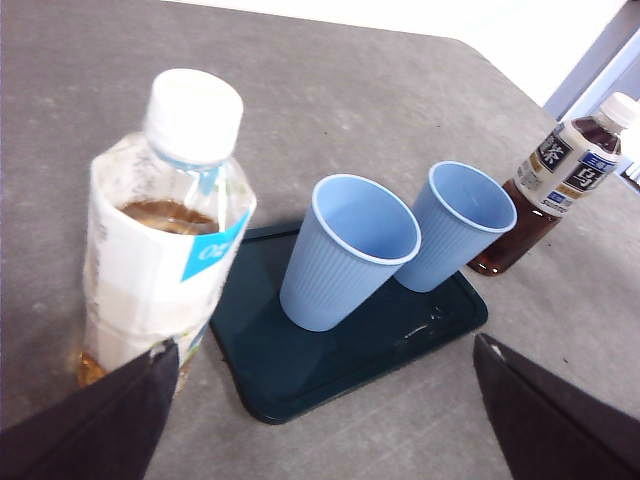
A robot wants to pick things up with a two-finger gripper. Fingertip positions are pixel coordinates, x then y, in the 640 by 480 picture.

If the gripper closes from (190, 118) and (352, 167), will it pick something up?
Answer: No

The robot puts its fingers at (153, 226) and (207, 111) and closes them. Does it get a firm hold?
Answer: Yes

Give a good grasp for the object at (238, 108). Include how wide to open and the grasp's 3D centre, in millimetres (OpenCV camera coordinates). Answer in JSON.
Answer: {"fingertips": [[71, 143], [279, 189]], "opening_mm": 75, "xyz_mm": [-54, -27, 170]}

